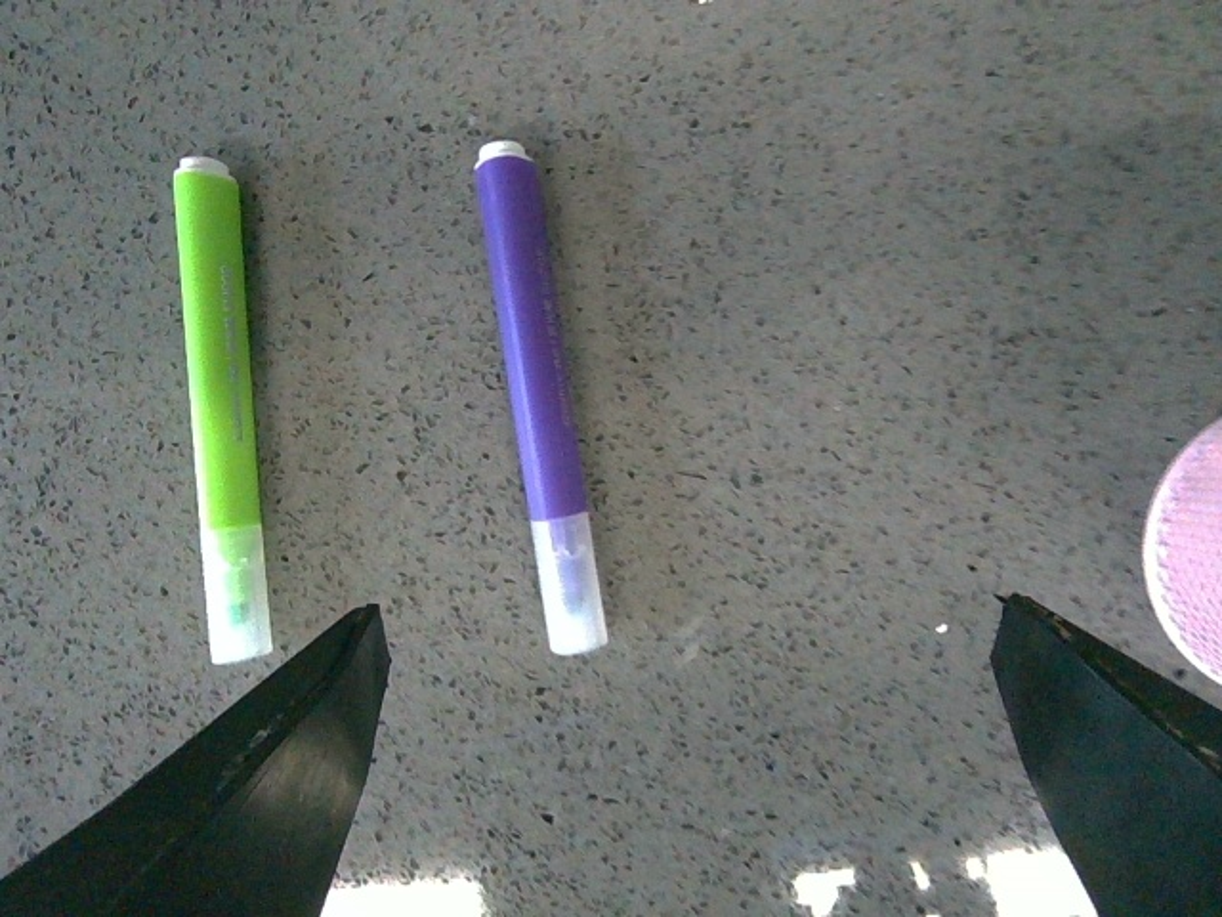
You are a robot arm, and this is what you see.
How long is the purple pen at (506, 176) from one end to the other in meters? Round it. Return JSON.
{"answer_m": 0.13}
How long is the lime-green marker at (205, 190) from one end to the other in meters? Round it. Return JSON.
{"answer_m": 0.13}
distance from camera to the lime-green marker at (205, 190) in meters? Round it. Return JSON.
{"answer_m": 0.20}
